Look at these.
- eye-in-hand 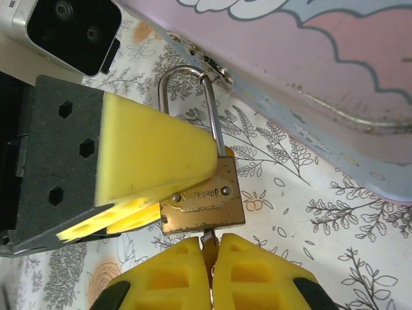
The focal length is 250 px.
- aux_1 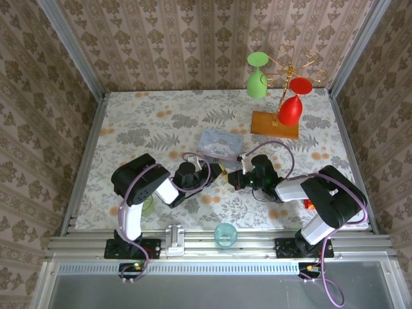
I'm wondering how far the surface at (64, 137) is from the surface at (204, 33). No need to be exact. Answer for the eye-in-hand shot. ~6 cm
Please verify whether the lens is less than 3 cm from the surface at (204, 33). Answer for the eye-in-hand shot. No
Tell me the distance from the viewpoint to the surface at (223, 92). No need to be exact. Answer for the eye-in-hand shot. Around 17 cm.
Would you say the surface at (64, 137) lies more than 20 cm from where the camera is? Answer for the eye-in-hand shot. No
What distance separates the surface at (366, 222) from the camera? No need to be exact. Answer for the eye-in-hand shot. It's 10 cm away.
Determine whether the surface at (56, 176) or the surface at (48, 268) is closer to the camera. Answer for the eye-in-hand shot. Going with the surface at (56, 176).
